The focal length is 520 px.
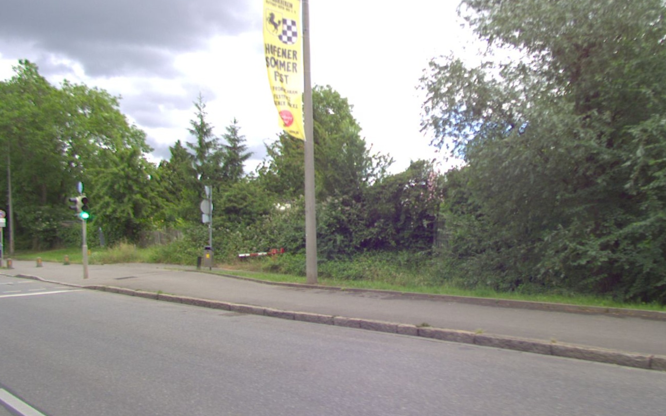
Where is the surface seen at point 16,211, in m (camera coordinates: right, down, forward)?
(-33.68, 0.41, 58.13)

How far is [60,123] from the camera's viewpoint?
148 ft

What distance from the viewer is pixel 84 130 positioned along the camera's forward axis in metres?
45.9

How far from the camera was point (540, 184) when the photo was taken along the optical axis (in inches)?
444

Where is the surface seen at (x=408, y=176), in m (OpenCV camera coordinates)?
(3.47, -1.36, 23.33)

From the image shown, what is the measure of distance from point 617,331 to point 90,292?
16.0 metres

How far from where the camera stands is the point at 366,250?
83.9 feet

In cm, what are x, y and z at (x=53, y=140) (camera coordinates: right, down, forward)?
(-2230, -525, 4371)

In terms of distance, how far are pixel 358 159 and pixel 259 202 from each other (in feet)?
25.2

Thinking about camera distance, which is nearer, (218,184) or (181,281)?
(181,281)

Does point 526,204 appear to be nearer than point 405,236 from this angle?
Yes

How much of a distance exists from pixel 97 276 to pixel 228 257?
19.9ft

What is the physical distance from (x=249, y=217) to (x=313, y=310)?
19310 mm

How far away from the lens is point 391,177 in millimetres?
24410

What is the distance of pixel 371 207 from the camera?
24.7 m

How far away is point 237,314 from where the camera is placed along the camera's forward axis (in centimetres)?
1128

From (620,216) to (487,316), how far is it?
461 cm

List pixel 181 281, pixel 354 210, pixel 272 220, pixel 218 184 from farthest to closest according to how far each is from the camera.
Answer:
pixel 218 184 > pixel 272 220 > pixel 354 210 > pixel 181 281

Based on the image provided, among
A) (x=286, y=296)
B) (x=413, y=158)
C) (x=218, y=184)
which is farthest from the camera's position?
(x=218, y=184)

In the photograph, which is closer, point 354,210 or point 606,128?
point 606,128

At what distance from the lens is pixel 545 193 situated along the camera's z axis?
1248 cm

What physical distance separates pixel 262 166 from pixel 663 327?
3000 cm

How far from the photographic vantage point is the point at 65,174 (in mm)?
45507
